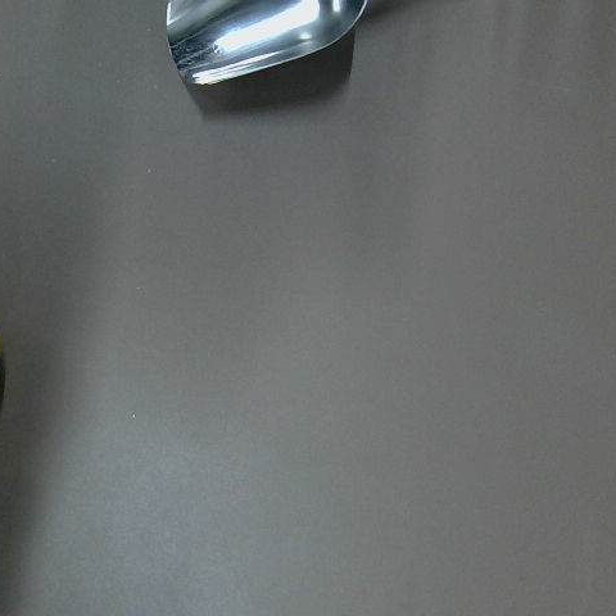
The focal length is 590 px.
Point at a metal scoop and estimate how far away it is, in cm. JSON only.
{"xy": [221, 39], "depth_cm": 42.6}
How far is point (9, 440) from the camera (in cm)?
43.4
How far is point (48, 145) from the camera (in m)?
0.439
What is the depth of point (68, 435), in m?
0.436
